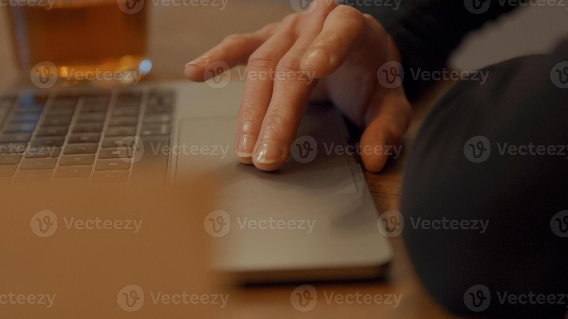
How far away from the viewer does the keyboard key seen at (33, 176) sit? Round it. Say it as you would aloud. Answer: thirty-one centimetres
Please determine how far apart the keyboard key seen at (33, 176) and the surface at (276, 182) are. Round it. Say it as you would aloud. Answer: eleven centimetres
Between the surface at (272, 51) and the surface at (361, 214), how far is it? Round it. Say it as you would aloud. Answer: twelve centimetres
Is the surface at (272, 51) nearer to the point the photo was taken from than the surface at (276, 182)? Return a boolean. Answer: false
